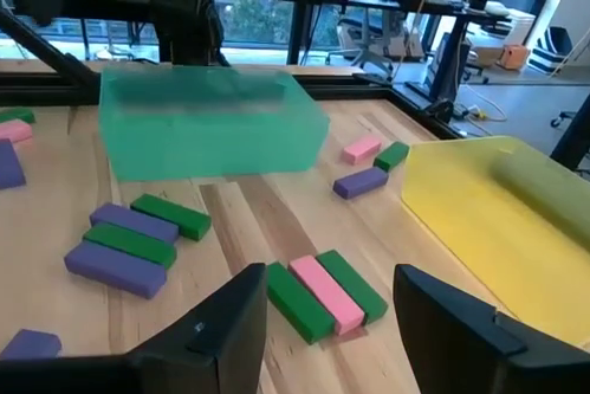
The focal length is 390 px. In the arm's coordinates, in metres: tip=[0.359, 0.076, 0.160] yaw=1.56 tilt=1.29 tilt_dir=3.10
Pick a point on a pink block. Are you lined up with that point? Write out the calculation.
Pink block: pixel (305, 267)
Spot straight below the gripper: below the image
Gap right in the image: about 0.010 m
Gap up in the image: about 0.162 m
Image right, in the arm's axes = (cos(yaw), sin(yaw)) = (cos(1.56), sin(1.56)) = (0.011, 1.000)
Image up, in the arm's axes = (-sin(yaw), cos(yaw)) = (-1.000, 0.011)
Move = gap right * image right + gap up * image up = 0.010 * (0.011, 1.000) + 0.162 * (-1.000, 0.011) = (-0.162, 0.012) m
New position = tip + move = (0.359, 0.076) + (-0.162, 0.012) = (0.197, 0.088) m
Length of the move = sqrt((-0.162)^2 + 0.012^2) = 0.162 m
Lined up (within 0.02 m)? 0.162 >= 0.02, so no
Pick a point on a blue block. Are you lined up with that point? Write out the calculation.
Blue block: pixel (6, 172)
Spot straight below the gripper: below the image
Gap right in the image: about -0.289 m
Gap up in the image: about 0.246 m
Image right, in the arm's axes = (cos(yaw), sin(yaw)) = (cos(1.56), sin(1.56)) = (0.011, 1.000)
Image up, in the arm's axes = (-sin(yaw), cos(yaw)) = (-1.000, 0.011)
Move = gap right * image right + gap up * image up = -0.289 * (0.011, 1.000) + 0.246 * (-1.000, 0.011) = (-0.249, -0.286) m
New position = tip + move = (0.359, 0.076) + (-0.249, -0.286) = (0.110, -0.210) m
Length of the move = sqrt((-0.249)^2 + (-0.286)^2) = 0.379 m
Lined up (within 0.02 m)? 0.379 >= 0.02, so no
